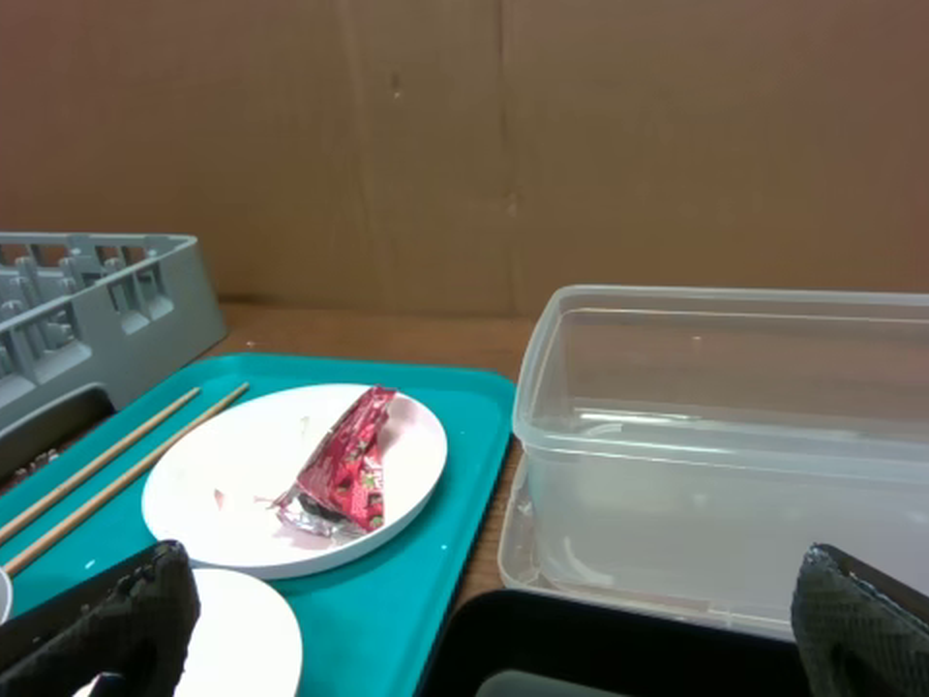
Prompt: At what distance from the camera does the white plate @ column 240, row 455 appear?
Response: The depth is 0.428 metres.

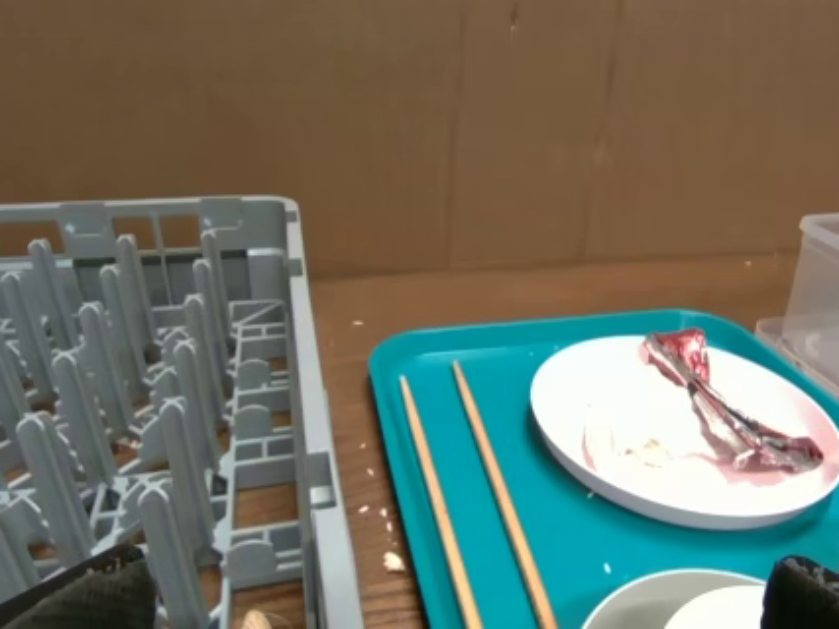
Prompt: At what distance from the camera does the white plate @ column 592, row 372 appear?
Response: The depth is 0.443 metres.

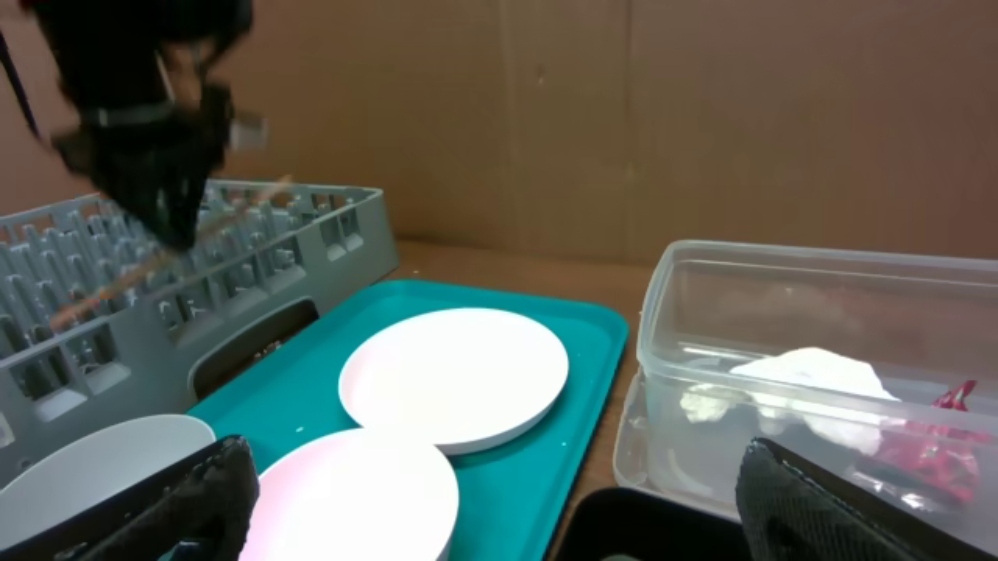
Prompt: At what distance from the camera does the white bowl @ column 119, row 454 appear?
Response: The depth is 0.327 metres.

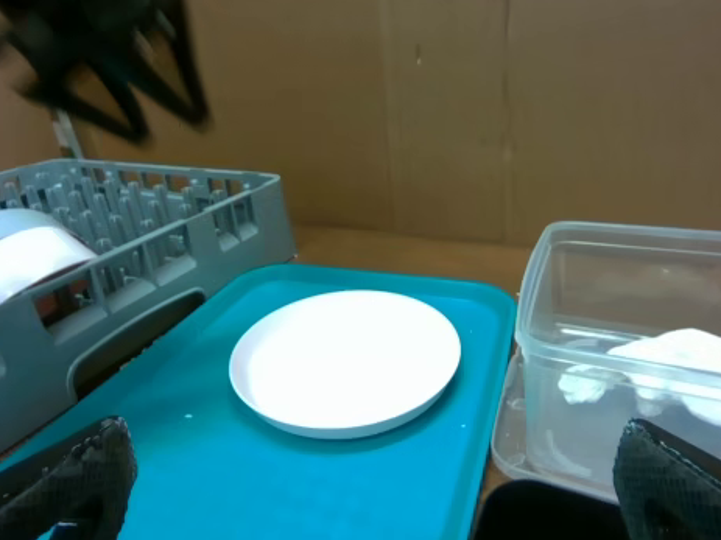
Prompt: At what distance from the camera does the white plate @ column 343, row 363 appear?
Response: The depth is 0.421 metres.

